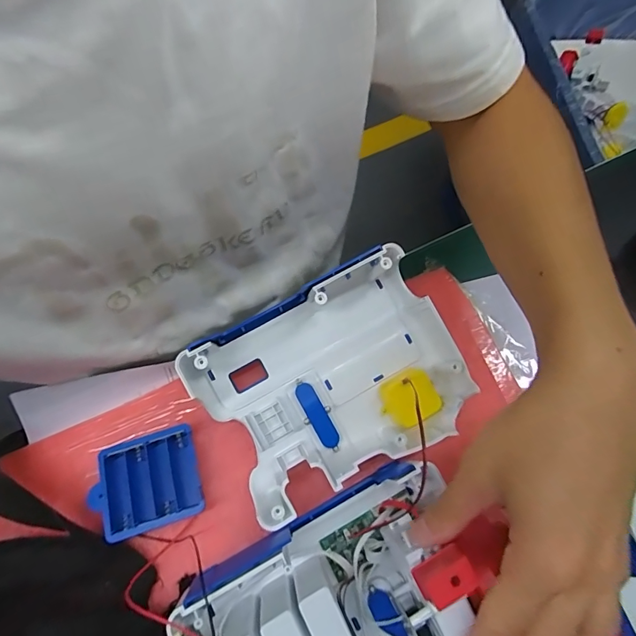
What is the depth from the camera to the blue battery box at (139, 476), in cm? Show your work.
Opposite edges: (86, 503), (197, 466)
Actual span across the view ≈ 8.6 cm
Apparent span = √((197 − 86)² + (503 − 466)²) = 117 px
Focal length ≈ 420 px
Distance = focal length × actual span ÷ apparent span = 420 × 8.6 ÷ 117 = 30.9 cm
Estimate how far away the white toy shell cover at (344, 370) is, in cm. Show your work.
Opposite edges: (213, 419), (432, 301)
Actual span across the view ≈ 18.6 cm
Apparent span = √((432 − 213)² + (419 − 301)²) = 249 px
Distance = focal length × actual span ÷ apparent span = 420 × 18.6 ÷ 249 = 31.4 cm
